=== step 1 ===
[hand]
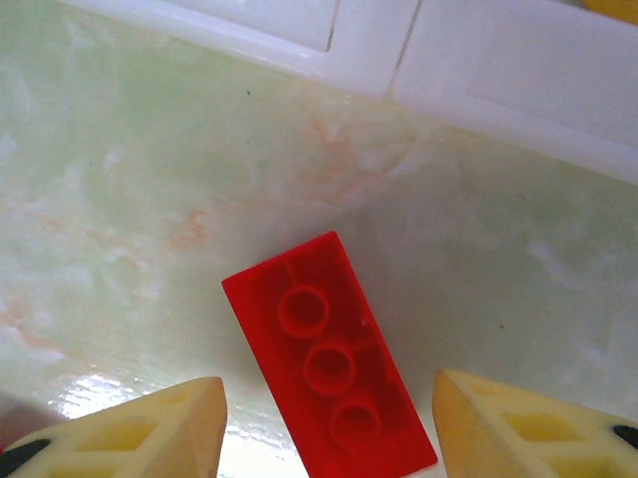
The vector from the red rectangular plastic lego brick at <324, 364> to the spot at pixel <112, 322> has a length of 0.072 meters.
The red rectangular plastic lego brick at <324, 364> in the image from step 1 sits 0.100 meters from the camera.
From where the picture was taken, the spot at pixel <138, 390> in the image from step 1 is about 0.123 meters away.
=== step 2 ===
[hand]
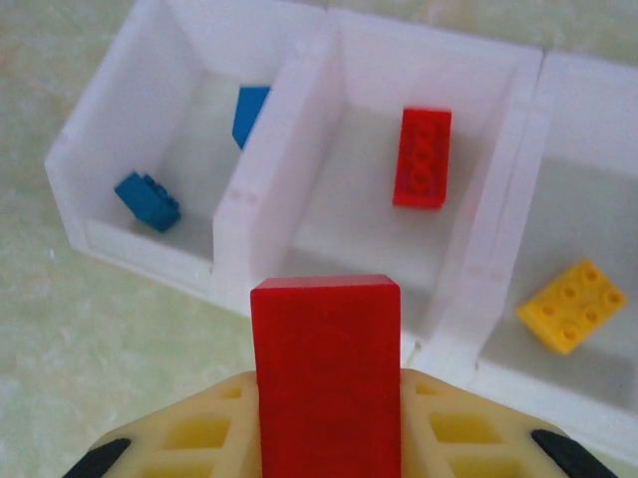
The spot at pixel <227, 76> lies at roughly 0.310 meters from the camera.
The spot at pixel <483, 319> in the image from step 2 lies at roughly 0.171 meters from the camera.
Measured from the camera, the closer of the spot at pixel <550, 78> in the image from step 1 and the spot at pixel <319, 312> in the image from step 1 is the spot at pixel <550, 78> in the image from step 1.
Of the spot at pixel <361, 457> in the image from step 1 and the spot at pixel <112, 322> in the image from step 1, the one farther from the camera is the spot at pixel <112, 322> in the image from step 1.
